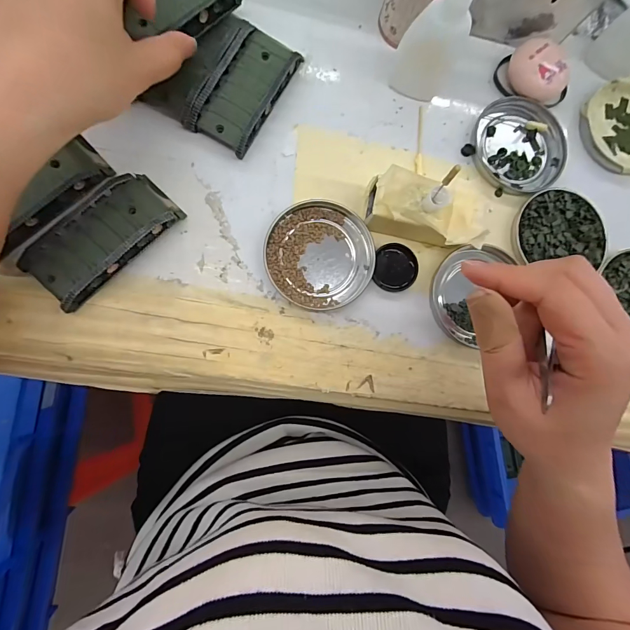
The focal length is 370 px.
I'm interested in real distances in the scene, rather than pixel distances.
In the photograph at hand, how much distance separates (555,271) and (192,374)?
223 mm

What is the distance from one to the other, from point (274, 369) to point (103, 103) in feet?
0.608

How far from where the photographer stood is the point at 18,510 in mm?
386

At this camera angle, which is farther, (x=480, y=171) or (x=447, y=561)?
(x=480, y=171)

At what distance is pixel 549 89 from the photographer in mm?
297

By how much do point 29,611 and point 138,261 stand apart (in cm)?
44.4

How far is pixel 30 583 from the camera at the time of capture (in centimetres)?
41.3

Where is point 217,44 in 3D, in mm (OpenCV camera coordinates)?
(-69, -190, 260)

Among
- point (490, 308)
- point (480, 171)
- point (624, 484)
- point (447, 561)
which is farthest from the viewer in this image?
point (624, 484)

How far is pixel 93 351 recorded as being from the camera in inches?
9.66

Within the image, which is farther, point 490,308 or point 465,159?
point 465,159

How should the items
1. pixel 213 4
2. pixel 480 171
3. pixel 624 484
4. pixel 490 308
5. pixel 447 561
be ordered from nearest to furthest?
1. pixel 490 308
2. pixel 447 561
3. pixel 213 4
4. pixel 480 171
5. pixel 624 484

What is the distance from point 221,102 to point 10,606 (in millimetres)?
524

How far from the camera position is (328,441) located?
37.4 cm

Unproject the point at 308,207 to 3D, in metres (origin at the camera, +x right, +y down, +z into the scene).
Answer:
(-0.005, -0.080, 0.275)

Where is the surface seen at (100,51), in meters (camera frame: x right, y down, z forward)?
(-0.106, -0.131, 0.184)

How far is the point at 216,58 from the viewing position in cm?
26.1

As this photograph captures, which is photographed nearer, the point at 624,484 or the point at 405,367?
the point at 405,367

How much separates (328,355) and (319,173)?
0.138m

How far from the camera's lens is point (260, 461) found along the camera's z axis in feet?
1.157

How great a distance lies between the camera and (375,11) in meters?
0.296

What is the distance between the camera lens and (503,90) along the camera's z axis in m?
0.305

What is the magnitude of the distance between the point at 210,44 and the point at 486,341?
268mm
